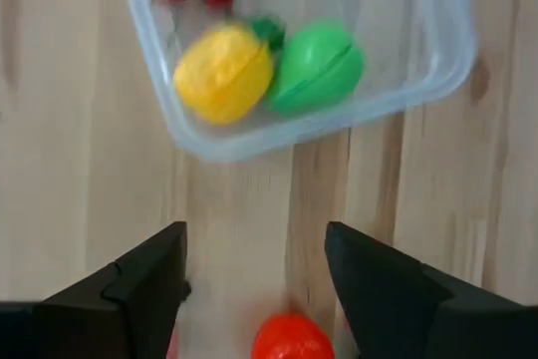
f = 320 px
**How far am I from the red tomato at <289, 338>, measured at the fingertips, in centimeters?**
approx. 13.2 cm

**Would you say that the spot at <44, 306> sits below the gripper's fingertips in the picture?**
yes

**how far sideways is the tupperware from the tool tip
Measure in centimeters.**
right: 12.5 cm

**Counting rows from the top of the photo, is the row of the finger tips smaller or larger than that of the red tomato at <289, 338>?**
smaller

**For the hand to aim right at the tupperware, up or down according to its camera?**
up

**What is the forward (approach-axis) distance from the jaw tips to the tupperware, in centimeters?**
approx. 16.7 cm

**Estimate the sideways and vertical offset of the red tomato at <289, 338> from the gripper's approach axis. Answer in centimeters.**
right: 2.6 cm; down: 11.1 cm

